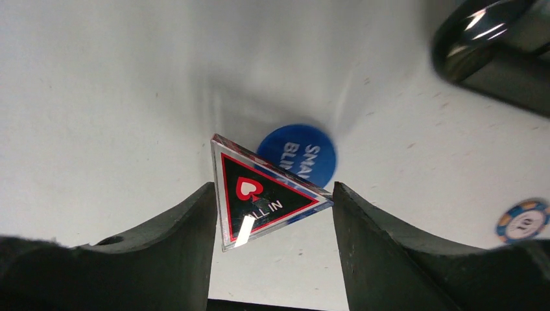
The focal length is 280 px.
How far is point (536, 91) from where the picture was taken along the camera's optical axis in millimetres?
138

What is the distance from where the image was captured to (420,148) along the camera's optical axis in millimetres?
171

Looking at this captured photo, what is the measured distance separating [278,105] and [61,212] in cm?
14.3

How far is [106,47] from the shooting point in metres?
0.127

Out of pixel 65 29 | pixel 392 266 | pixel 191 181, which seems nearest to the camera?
pixel 392 266

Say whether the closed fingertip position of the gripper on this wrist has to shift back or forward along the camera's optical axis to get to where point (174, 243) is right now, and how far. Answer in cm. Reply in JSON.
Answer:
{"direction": "back", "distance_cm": 6.8}

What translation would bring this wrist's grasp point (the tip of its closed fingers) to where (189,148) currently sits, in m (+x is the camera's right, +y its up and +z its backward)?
(-0.048, 0.022, -0.005)

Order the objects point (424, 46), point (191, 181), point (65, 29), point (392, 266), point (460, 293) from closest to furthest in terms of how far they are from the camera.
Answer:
point (460, 293), point (392, 266), point (65, 29), point (424, 46), point (191, 181)

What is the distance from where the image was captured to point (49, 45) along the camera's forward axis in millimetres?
125

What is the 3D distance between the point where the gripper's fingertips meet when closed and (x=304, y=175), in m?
0.025

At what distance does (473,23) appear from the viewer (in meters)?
0.113

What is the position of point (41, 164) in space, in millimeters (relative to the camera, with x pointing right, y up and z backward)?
(-128, -4, -150)

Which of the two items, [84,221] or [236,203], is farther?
[84,221]

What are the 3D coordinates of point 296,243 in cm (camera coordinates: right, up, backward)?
(1.4, -6.1, -19.6)

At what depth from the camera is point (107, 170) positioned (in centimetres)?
15.5

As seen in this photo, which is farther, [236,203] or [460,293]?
[236,203]

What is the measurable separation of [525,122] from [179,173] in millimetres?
212

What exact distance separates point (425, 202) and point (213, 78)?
0.161 m

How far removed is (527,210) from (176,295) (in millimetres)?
247

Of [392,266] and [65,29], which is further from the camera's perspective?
[65,29]

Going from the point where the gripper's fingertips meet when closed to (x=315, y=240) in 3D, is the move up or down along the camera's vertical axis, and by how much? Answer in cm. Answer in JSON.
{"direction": "down", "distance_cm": 4.2}

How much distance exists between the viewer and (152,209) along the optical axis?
0.171 meters

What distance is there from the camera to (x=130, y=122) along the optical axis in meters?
0.144

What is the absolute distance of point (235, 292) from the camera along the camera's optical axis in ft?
0.699

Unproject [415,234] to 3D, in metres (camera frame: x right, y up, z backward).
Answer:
(0.040, -0.023, -0.080)

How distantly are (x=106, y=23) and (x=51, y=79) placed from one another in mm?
39

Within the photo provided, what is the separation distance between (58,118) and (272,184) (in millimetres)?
113
